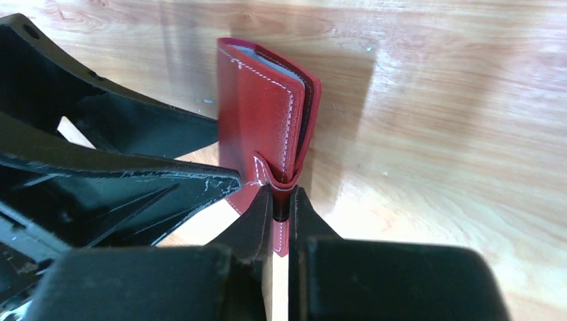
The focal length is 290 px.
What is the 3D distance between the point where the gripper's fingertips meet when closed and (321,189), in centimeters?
4.0

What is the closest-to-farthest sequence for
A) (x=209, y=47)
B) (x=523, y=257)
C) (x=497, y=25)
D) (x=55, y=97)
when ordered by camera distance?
1. (x=497, y=25)
2. (x=523, y=257)
3. (x=55, y=97)
4. (x=209, y=47)

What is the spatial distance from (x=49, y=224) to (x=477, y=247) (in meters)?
0.189

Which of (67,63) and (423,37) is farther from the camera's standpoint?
(67,63)

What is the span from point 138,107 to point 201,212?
0.128 metres

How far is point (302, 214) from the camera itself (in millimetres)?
102

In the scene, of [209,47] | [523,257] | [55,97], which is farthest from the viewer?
[209,47]

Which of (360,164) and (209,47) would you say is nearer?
(360,164)

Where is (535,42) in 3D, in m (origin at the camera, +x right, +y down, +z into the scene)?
(0.087, -0.040, 0.097)

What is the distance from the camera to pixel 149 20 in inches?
7.83

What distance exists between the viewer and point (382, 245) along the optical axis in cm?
3.4

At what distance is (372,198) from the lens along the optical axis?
157 mm

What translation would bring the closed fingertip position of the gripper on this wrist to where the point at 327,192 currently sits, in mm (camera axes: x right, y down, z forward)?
(34, 2, 24)

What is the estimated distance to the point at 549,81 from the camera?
99 mm

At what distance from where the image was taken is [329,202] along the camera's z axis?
0.574 feet

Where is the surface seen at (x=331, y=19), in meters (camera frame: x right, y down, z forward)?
(0.024, -0.064, 0.131)

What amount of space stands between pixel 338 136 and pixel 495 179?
0.235 feet

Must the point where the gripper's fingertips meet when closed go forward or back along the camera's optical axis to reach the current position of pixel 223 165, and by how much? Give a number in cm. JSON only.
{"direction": "forward", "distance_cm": 3.9}

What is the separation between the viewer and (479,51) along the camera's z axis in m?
0.106

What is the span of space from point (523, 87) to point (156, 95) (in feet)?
0.750

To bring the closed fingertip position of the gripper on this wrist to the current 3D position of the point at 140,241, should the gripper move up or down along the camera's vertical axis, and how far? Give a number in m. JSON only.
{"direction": "down", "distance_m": 0.025}

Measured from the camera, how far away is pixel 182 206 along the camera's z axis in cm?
15.0

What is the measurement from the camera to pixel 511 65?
10.3 cm

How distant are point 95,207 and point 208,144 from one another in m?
0.083

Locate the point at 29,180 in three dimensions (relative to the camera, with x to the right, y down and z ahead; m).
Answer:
(-0.093, 0.008, 0.105)

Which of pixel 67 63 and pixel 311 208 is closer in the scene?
pixel 311 208

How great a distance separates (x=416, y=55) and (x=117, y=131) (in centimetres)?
16.4
